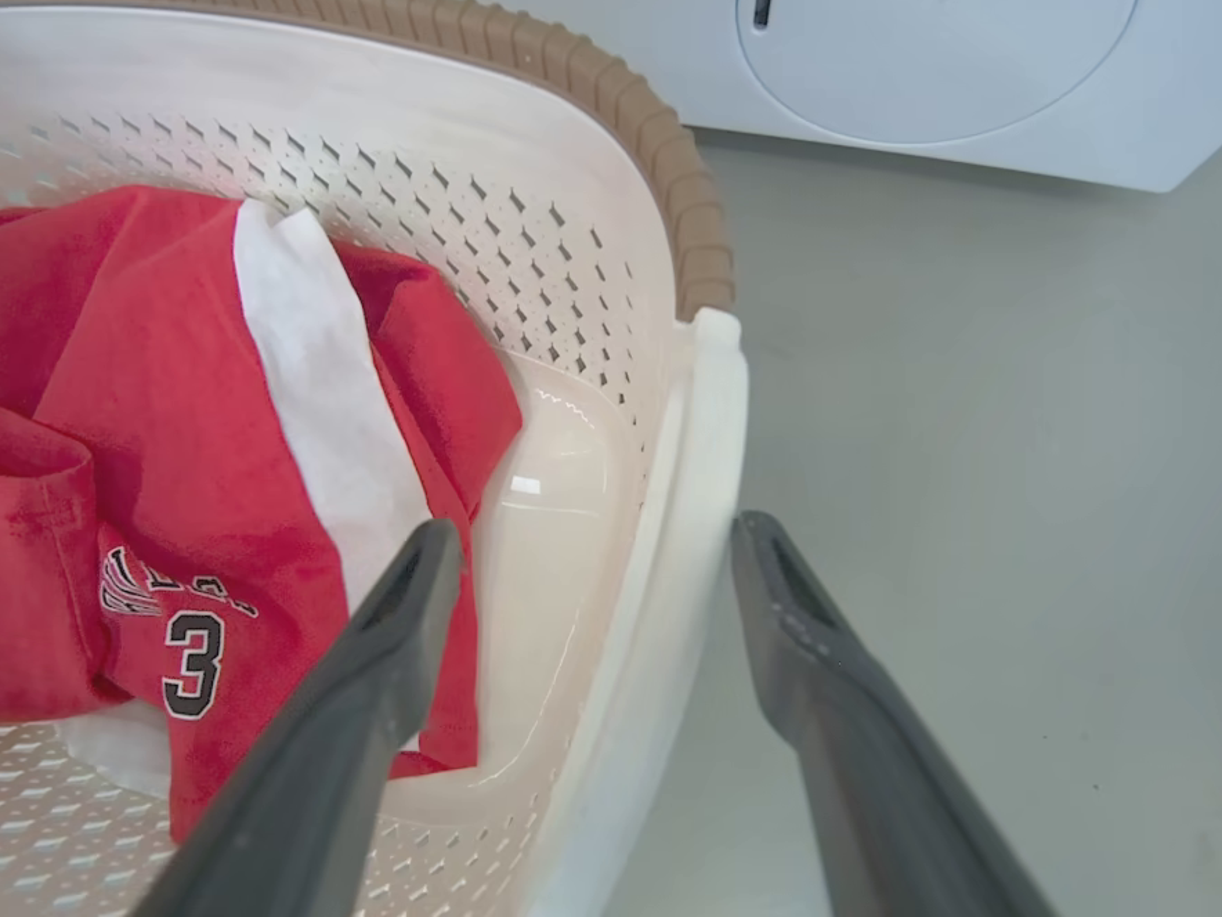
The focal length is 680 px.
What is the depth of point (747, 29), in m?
0.22
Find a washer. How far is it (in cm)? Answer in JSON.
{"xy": [942, 33], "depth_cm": 19.9}
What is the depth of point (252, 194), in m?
0.21
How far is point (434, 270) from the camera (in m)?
0.22
